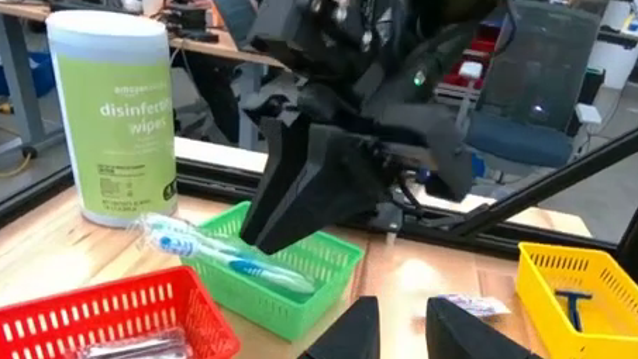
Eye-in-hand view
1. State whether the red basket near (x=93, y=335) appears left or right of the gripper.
left
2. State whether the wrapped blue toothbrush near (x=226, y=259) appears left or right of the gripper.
left
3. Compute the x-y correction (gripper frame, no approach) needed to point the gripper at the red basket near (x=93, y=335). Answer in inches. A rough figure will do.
left 9 inches, down 5 inches
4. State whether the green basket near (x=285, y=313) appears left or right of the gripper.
left
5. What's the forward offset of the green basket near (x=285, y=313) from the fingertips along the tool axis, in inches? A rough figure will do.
10 inches
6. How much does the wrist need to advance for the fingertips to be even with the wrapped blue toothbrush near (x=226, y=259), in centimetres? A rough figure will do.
28 centimetres
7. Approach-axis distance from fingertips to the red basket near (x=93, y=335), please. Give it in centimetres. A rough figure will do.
22 centimetres
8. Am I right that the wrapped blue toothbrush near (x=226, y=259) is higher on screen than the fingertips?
yes
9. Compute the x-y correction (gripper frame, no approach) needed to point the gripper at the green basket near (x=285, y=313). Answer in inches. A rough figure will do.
left 3 inches, down 5 inches
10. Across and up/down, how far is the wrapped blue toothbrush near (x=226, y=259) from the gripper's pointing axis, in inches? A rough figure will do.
left 5 inches, down 4 inches
